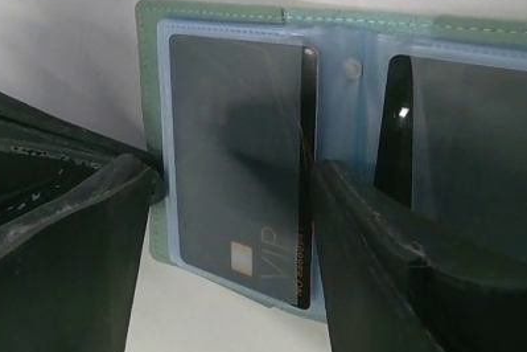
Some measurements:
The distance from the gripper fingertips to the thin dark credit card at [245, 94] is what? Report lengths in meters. 0.026 meters
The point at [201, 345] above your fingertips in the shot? no
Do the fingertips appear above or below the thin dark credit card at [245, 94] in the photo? below
